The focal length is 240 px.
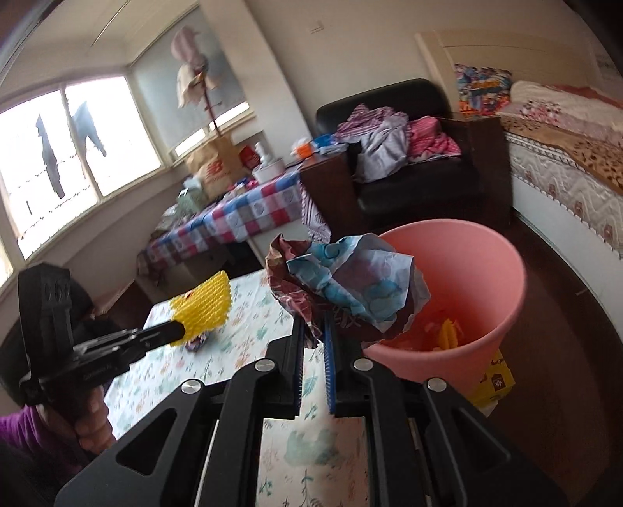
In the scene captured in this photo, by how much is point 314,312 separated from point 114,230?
1.75m

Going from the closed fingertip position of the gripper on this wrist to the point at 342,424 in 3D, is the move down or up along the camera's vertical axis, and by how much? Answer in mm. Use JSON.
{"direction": "down", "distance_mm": 112}

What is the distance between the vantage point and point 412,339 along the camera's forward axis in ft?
1.19

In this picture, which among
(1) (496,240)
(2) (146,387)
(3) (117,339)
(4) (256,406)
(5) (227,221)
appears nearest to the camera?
(4) (256,406)

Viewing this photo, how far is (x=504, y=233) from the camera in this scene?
2.795 feet

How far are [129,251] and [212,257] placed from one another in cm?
64.2

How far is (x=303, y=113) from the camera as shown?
1.39 meters

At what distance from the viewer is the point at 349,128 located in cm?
118.1

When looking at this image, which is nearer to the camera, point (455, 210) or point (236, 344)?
point (236, 344)

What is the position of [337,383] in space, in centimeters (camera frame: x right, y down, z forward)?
(0.8, 4.3, 7.3)

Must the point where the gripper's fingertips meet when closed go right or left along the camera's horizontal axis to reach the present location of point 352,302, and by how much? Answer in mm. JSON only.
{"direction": "right", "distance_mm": 19}

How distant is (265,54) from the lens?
3.639 feet

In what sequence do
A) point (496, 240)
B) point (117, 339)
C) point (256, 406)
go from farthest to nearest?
point (496, 240)
point (117, 339)
point (256, 406)

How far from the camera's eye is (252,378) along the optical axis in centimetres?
7.0

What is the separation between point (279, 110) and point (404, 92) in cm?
78.5

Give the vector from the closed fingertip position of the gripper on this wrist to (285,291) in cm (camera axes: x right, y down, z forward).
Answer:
(-1.6, -1.9, -0.4)

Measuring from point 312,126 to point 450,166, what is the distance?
96.2cm

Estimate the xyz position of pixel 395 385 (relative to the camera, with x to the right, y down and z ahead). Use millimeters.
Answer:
(27, 42, 67)

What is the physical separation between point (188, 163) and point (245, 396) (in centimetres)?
168.7

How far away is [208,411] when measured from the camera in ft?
0.21

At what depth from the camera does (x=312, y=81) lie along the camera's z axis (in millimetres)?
1262

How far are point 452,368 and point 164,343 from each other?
0.815 ft

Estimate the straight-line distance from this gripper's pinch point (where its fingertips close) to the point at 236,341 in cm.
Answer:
25.2

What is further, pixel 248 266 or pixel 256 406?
pixel 248 266

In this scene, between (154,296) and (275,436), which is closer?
(275,436)

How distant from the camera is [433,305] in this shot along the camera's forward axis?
36.2cm

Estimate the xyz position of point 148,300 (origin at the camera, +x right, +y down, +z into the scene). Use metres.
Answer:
(-0.622, 0.165, 0.743)
